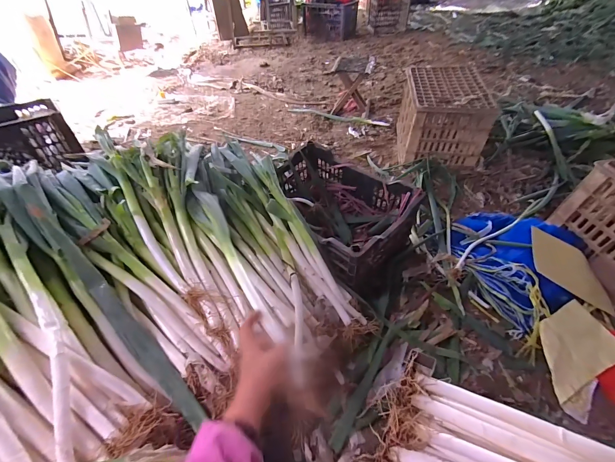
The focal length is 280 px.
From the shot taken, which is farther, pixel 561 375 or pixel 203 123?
pixel 203 123

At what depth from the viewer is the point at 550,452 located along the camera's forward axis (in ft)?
1.20

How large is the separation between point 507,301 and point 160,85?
8.394 feet

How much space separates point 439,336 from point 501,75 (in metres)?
2.20

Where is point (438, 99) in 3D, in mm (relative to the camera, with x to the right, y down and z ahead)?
(549, -552, 1182)

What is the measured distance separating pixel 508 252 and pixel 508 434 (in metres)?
0.68

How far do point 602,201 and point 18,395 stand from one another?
4.736 feet

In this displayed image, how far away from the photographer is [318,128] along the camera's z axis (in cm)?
164.0

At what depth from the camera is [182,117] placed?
185.0 centimetres

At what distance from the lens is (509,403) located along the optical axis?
2.223 ft

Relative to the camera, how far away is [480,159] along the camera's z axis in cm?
134.2

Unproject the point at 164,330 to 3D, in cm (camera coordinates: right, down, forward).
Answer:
(-29.6, 20.5, 58.4)

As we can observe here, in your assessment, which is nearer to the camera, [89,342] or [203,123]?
[89,342]

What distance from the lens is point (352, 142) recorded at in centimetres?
154.3

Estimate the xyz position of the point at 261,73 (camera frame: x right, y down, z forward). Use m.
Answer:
(-0.375, -1.290, 2.300)

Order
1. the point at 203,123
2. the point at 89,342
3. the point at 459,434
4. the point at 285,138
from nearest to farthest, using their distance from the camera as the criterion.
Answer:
the point at 459,434 < the point at 89,342 < the point at 285,138 < the point at 203,123

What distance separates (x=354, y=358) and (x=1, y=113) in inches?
77.03

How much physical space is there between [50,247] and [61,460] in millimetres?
395

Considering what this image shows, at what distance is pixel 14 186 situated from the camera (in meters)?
0.61

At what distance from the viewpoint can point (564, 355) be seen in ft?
2.37

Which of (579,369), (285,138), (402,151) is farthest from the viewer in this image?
(285,138)

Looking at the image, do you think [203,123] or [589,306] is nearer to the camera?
[589,306]

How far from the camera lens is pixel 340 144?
5.046 ft
